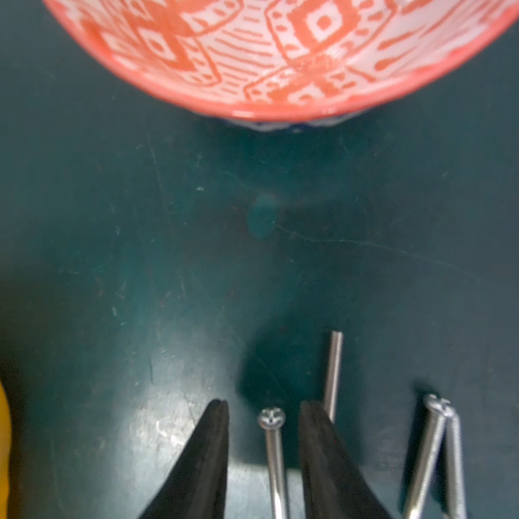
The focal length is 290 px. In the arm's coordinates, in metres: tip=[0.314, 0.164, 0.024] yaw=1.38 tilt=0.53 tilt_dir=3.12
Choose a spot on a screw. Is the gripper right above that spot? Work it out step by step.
Screw: pixel (276, 458)
Where the gripper would land: (260, 403)
Gap right in the image ≈ 0.006 m
Gap up in the image ≈ -0.017 m
Image right, in the arm's axes = (cos(yaw), sin(yaw)) = (cos(1.38), sin(1.38)) = (0.190, 0.982)
Image up, in the arm's axes = (-sin(yaw), cos(yaw)) = (-0.982, 0.190)
Move = gap right × image right + gap up × image up = 0.006 × (0.190, 0.982) + (-0.017) × (-0.982, 0.190) = (0.018, 0.003) m
Target = tip + move = (0.314, 0.164) + (0.018, 0.003) = (0.332, 0.167) m
Length of the move = √(0.018² + 0.003²) = 0.018 m
Lined up (within 0.02 m)? 0.018 < 0.02, so yes
